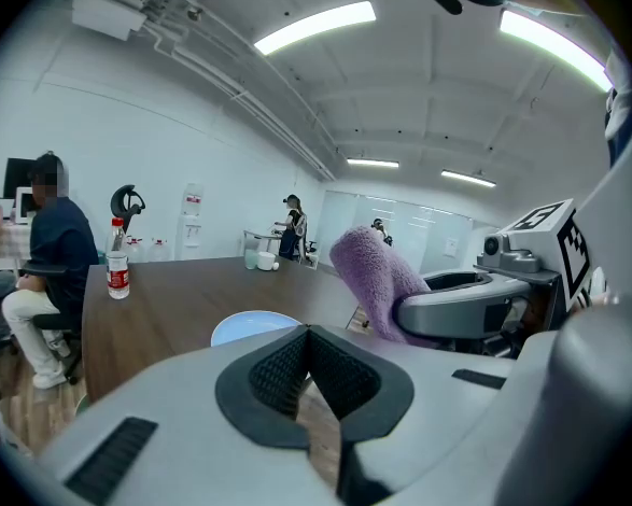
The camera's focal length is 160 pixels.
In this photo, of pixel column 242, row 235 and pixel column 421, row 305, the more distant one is pixel column 242, row 235.
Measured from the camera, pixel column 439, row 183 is 4.26 meters away.
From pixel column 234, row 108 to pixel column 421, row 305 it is 3.82 meters.
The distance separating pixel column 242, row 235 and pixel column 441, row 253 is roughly 5.36 meters.
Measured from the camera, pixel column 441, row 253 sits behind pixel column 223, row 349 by 4.12 meters.
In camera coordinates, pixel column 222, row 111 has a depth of 2.04 meters.
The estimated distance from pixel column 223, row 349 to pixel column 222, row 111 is 3.60 meters.
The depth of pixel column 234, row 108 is 2.21 meters.
